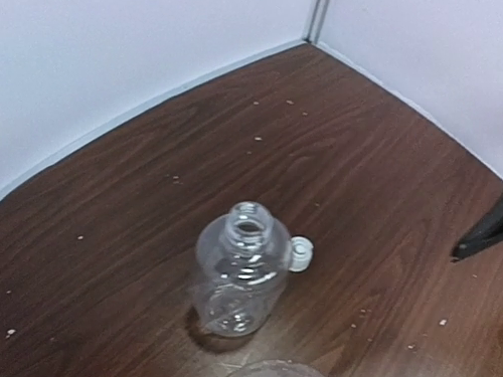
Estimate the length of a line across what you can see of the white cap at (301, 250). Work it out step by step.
True size ≈ 3.8 cm
Edge pixels: (300, 271), (302, 237)
Size in the image = √((302 - 300)² + (271 - 237)²) = 34 px
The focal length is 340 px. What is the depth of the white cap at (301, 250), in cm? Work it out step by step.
Depth = focal length · true size / size in the image = 340 · 3.8 / 34 = 38.0 cm
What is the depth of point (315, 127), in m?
0.524
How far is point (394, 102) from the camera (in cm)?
61.8
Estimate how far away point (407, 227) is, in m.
0.448
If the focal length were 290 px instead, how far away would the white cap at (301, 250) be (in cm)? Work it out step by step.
Depth = focal length · true size / size in the image = 290 · 3.8 / 34 = 32.4 cm
